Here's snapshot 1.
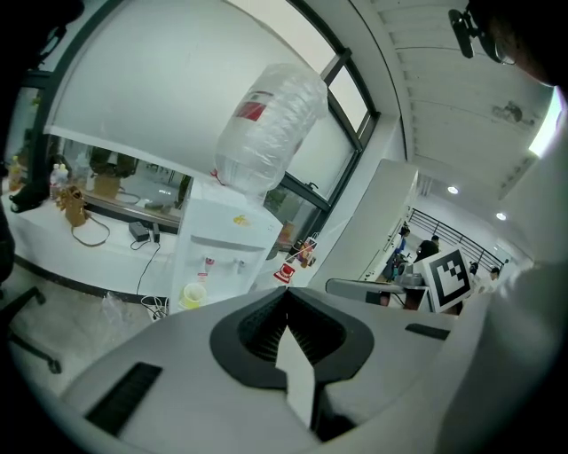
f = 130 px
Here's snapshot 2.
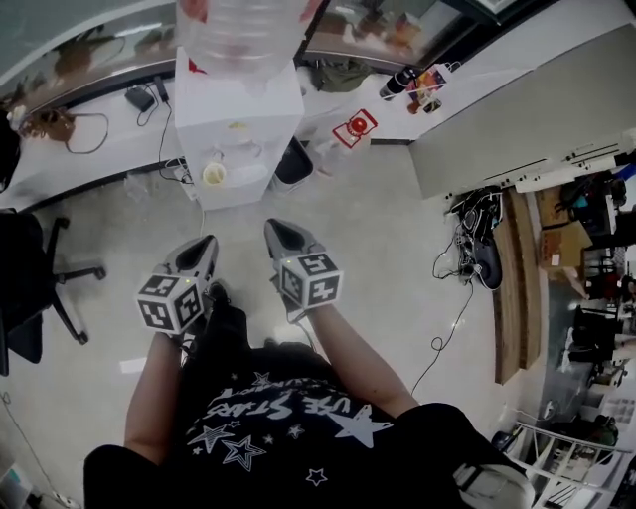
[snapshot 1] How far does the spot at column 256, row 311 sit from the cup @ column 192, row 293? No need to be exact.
Roughly 46cm in a straight line.

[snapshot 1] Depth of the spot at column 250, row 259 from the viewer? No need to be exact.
It's roughly 48cm from the lens.

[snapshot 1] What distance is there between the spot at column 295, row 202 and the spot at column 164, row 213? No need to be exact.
Close to 117cm.

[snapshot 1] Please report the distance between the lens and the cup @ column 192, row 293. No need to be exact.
37cm or so.

